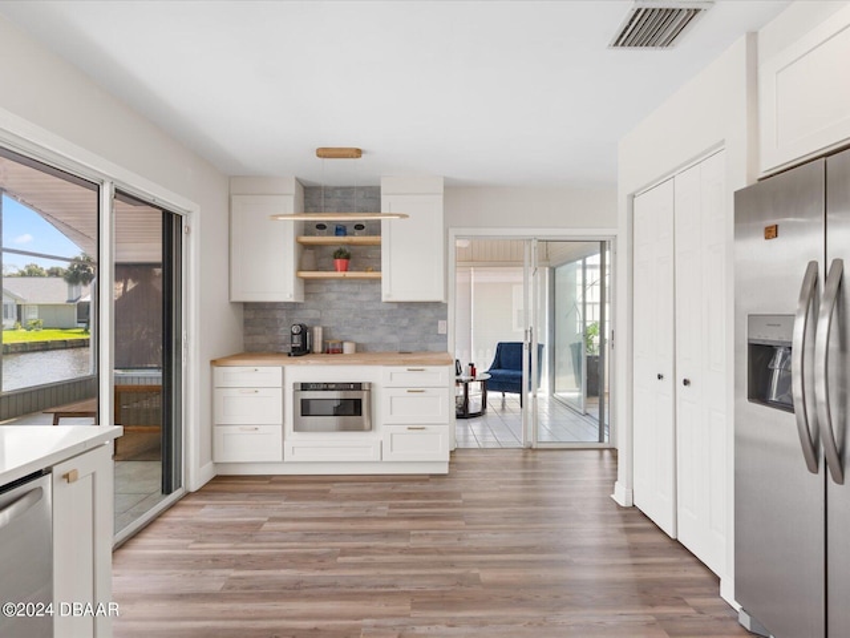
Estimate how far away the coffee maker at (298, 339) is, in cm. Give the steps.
Opposite edges: (301, 323), (299, 356)
True size ≈ 28.6 cm
Size in pixels = √((301 - 299)² + (356 - 323)²) = 33 px
Focal length ≈ 510 px
Distance = focal length × true size / size in pixels = 510 × 28.6 / 33 = 442.0 cm
